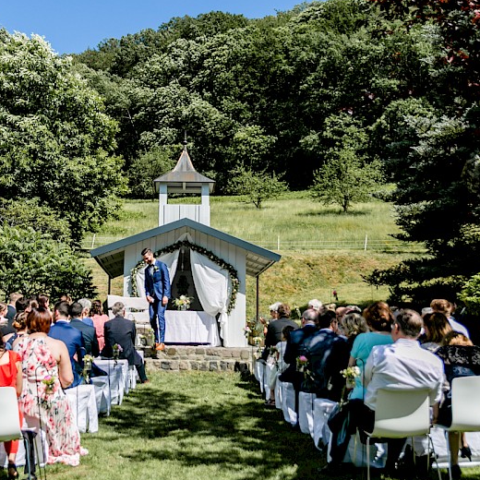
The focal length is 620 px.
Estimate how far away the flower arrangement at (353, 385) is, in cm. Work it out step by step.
Edges: (349, 366), (353, 400)
Real span ≈ 31.1 cm
Apparent span = √((353 - 349)² + (400 - 366)²) = 34 px
Depth = focal length · real span / apparent span = 620 · 31.1 / 34 = 567.1 cm
